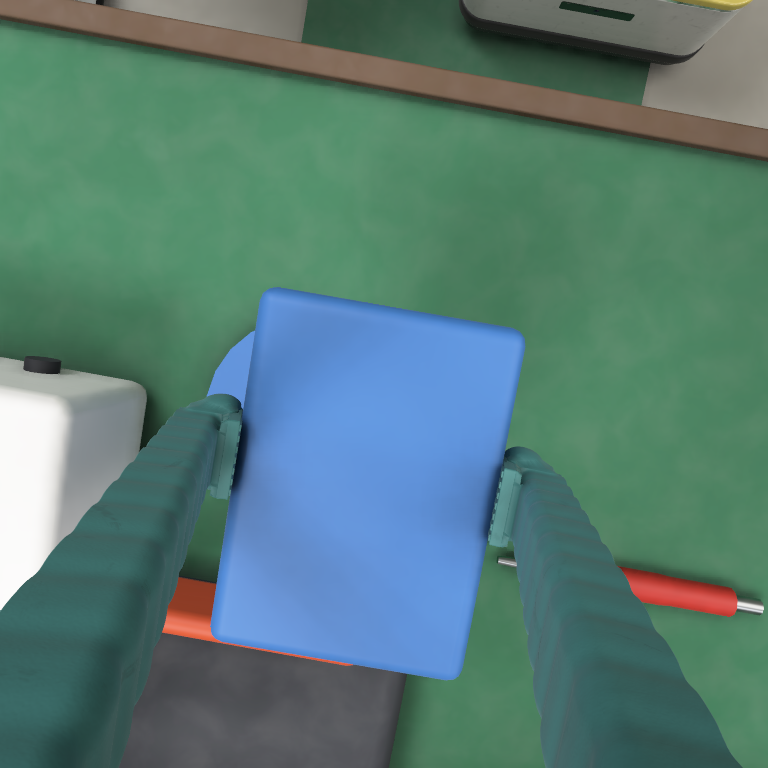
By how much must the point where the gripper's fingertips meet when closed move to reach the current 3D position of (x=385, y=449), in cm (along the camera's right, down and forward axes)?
(1.0, -1.2, -2.9)

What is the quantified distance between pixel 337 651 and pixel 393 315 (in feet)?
0.548

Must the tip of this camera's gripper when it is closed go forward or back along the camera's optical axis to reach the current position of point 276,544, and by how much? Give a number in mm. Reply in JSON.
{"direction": "back", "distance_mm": 24}

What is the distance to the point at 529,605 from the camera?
0.177 metres

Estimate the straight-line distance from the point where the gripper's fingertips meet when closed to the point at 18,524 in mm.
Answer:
284

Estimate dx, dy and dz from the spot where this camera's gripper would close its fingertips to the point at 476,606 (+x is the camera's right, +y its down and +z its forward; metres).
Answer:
(0.101, 0.179, 0.267)

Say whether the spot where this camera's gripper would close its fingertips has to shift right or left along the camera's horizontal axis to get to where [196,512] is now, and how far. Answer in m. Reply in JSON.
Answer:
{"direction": "left", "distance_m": 0.057}

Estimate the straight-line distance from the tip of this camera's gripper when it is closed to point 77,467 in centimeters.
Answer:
26.3

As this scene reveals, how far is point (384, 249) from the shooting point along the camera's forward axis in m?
0.537

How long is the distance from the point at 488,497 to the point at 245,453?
119 millimetres

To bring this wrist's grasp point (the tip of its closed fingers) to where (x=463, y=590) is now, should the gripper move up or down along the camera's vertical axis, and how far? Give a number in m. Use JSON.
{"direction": "down", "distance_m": 0.057}

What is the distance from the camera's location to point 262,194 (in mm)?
534

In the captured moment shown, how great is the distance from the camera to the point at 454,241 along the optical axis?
1.756 ft

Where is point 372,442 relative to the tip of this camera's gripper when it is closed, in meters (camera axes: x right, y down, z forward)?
(0.003, -0.016, -0.029)

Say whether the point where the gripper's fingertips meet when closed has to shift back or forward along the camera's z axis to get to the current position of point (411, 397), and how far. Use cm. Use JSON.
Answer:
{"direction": "back", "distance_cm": 3.2}

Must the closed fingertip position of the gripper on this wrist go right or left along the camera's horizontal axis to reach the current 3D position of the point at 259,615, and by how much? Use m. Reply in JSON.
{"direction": "left", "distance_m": 0.052}

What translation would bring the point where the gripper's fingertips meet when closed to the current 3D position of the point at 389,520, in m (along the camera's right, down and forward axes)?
(0.011, 0.022, -0.026)

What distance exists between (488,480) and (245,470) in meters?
0.117

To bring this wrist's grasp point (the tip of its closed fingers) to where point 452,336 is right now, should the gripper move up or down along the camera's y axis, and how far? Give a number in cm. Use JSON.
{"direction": "up", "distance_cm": 6.6}

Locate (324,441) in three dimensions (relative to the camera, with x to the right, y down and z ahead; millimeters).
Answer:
(-28, 27, 271)
